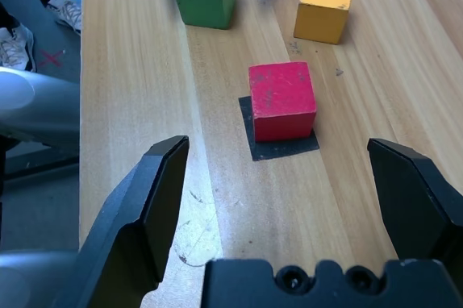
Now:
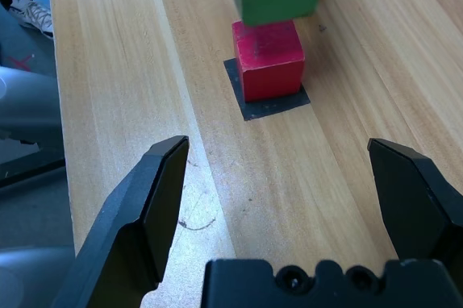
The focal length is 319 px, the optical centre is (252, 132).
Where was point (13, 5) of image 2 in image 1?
[50, 2]
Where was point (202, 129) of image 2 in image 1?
[210, 165]
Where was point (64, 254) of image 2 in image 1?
[70, 259]
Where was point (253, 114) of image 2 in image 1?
[262, 155]
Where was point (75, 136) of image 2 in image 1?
[91, 160]
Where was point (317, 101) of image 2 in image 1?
[326, 148]
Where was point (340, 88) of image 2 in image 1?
[351, 136]
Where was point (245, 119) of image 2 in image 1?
[254, 159]
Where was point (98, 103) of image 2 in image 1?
[115, 129]
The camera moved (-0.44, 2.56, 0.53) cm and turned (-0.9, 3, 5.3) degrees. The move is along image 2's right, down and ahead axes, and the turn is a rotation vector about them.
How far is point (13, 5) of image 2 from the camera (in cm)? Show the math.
Same point in image 1: (50, 2)
Lens distortion: small
Corrected for the turn = (50, 2) rotated by (0.9, -3, -5.3) degrees = (12, 12)
Parallax in y = 12 - 5 = 7 px, too small to triangulate
Estimated depth ~ 112.3 cm
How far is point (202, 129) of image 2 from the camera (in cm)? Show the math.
Same point in image 1: (210, 165)
Lens distortion: small
Corrected for the turn = (210, 165) rotated by (0.9, -3, -5.3) degrees = (196, 165)
Parallax in y = 165 - 129 = 36 px
Pixels from centre = 165 - 132 = 33 px
Depth = (focal length * move down - pixels from centre * move ahead) / parallax = (319 * 2.56 - 33 * 0.53) / 36 = (816.64 - 17.49) / 36 = 799.15 / 36 = 22.2 cm
